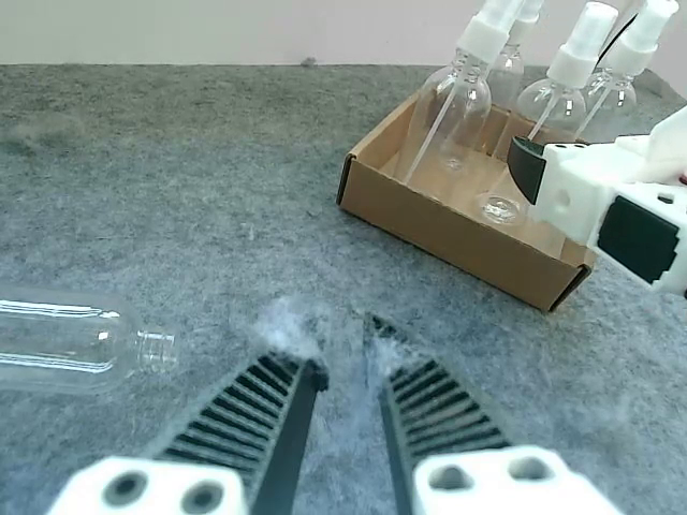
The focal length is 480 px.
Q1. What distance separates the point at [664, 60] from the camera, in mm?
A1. Close to 670 millimeters.

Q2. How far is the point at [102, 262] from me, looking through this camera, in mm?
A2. Around 254 millimeters.

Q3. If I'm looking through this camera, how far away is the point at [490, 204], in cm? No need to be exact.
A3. 36 centimeters.

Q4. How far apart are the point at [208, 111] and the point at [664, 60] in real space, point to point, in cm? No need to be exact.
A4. Around 64 centimeters.

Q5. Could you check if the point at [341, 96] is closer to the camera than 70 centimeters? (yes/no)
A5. yes

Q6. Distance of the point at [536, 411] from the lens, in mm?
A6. Roughly 239 millimeters from the viewpoint.

